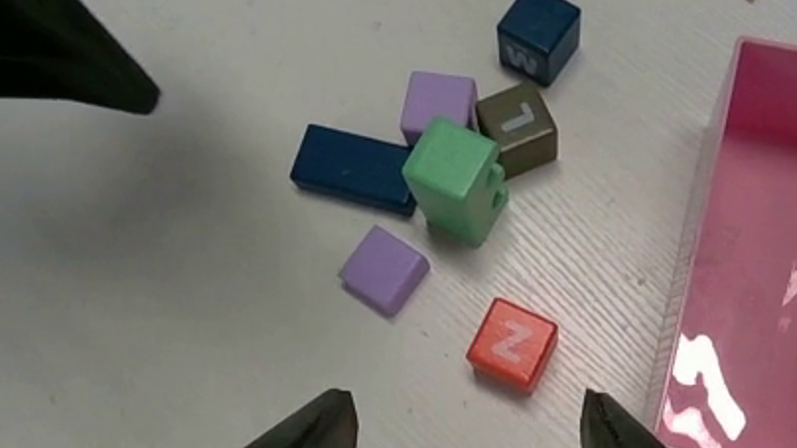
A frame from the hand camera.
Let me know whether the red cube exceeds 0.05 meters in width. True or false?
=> False.
